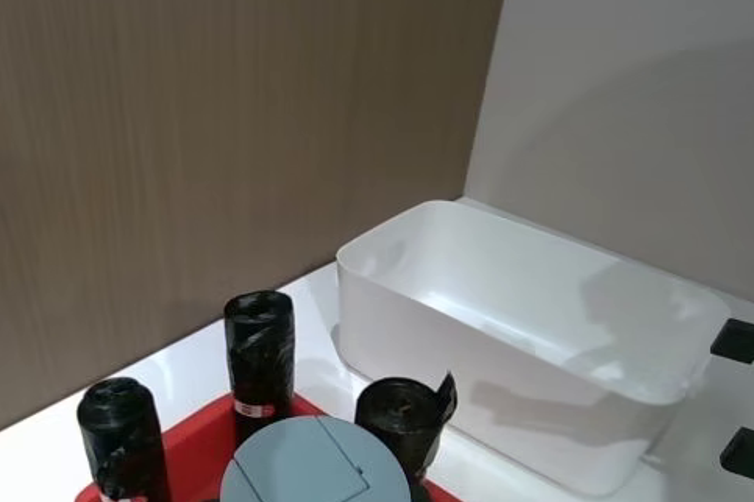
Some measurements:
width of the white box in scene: 291 mm
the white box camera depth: 626 mm
